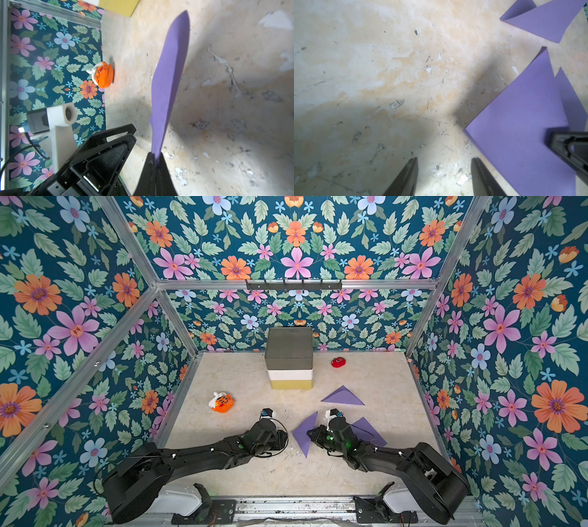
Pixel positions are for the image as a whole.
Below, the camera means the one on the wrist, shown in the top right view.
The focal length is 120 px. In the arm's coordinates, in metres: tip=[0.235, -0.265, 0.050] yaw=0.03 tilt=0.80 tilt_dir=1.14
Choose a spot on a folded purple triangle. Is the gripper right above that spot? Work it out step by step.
Folded purple triangle: pixel (548, 18)
Where the gripper would land: (431, 153)
Error right in the image ≈ 0.219 m
Error up in the image ≈ 0.221 m
Image right, in the arm's axes = (cos(yaw), sin(yaw)) = (cos(0.03), sin(0.03)) = (1.000, 0.030)
Image up, in the arm's axes = (-sin(yaw), cos(yaw)) = (-0.030, 1.000)
Move = error right * image right + error up * image up = 0.219 * (1.000, 0.030) + 0.221 * (-0.030, 1.000) = (0.212, 0.228) m
New position = tip + move = (0.235, -0.265) + (0.212, 0.228) = (0.447, -0.037) m
Distance to move = sqrt(0.212^2 + 0.228^2) = 0.311 m
Lined up (within 0.02 m)? 0.311 >= 0.02, so no
